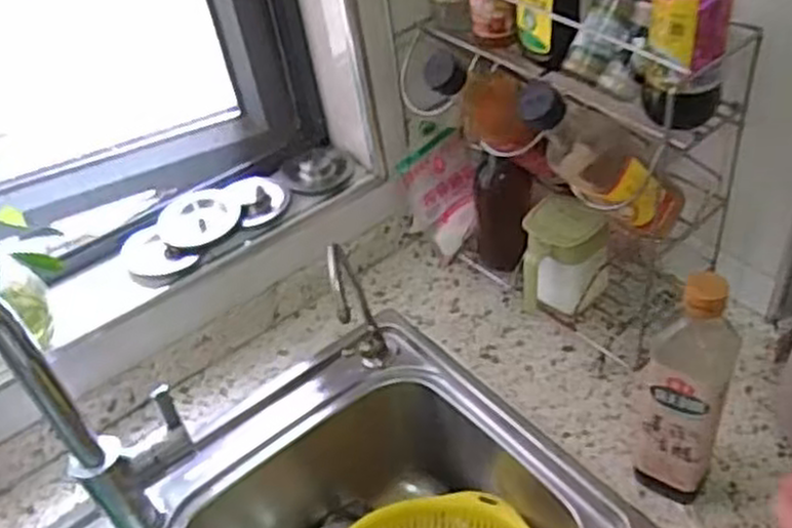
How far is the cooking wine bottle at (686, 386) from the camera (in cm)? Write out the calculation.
Edges: (712, 271), (656, 493)
Physical size ~ 18.8 cm
Size in the image = sqrt((712 - 656)**2 + (493 - 271)**2) = 229 px
Focal length ~ 790 px
Distance = focal length * physical size / size in the image = 790 * 18.8 / 229 = 64.9 cm
